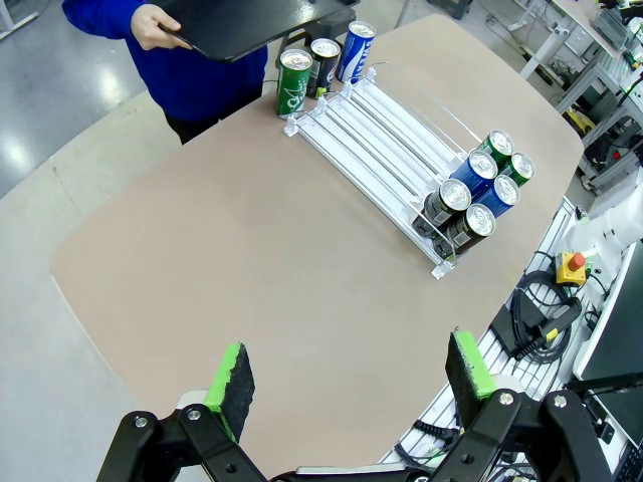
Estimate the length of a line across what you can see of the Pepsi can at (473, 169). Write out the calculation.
Real size ≈ 5.2 cm
Endpoints: (465, 161), (490, 184)
Size in pixels = √((490 - 465)² + (184 - 161)²) = 34 px
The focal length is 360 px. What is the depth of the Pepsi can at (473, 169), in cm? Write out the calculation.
Distance = focal length × real size / size in pixels = 360 × 5.2 / 34 = 55.1 cm
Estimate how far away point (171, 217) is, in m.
0.543
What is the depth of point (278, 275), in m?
0.550
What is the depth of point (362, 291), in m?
0.568
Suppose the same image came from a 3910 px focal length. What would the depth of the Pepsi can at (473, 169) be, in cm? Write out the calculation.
Distance = focal length × real size / size in pixels = 3910 × 5.2 / 34 = 598.0 cm
